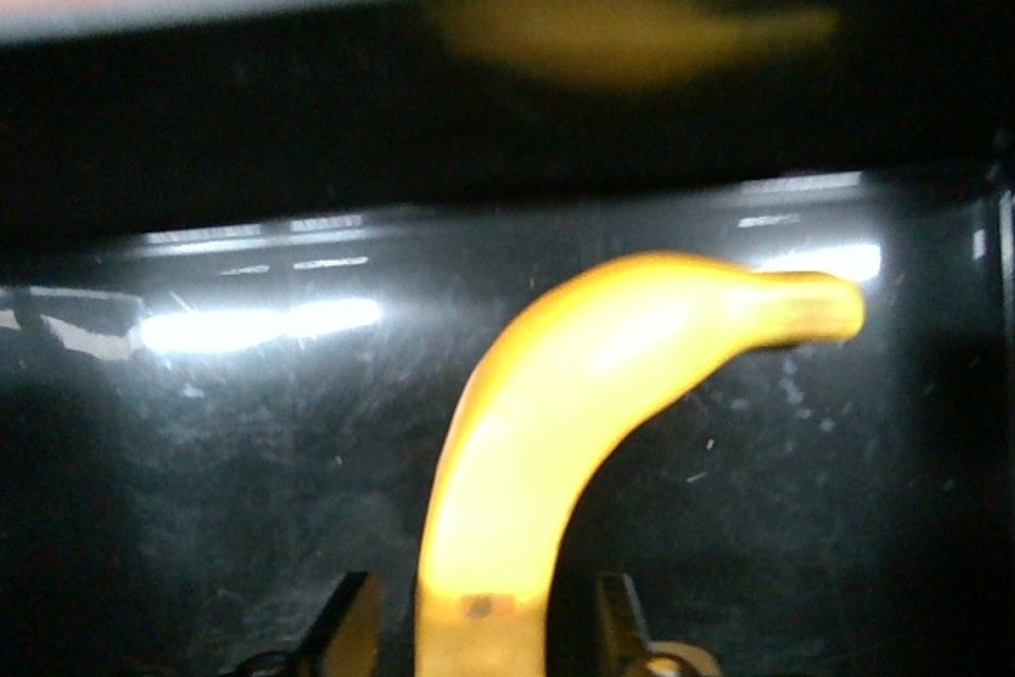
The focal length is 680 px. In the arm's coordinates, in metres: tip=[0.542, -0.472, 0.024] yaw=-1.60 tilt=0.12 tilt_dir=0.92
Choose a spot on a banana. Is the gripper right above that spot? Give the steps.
Banana: at (538, 455)
Going straight down, the gripper lands at: (482, 631)
Offset right in the picture ~ 0.017 m
Offset up in the picture ~ 0.048 m
Picture right, in the arm's axes = (cos(yaw), sin(yaw)) = (cos(-1.60), sin(-1.60)) = (-0.029, -1.000)
Picture up, in the arm's axes = (-sin(yaw), cos(yaw)) = (1.000, -0.029)
Move = offset right * picture right + offset up * picture up = 0.017 * (-0.029, -1.000) + 0.048 * (1.000, -0.029) = (0.048, -0.018) m
Target = tip + move = (0.542, -0.472) + (0.048, -0.018) = (0.590, -0.490) m
Length of the move = sqrt(0.048**2 + (-0.018)**2) = 0.051 m
Lined up (within 0.02 m)? 0.051 >= 0.02, so no
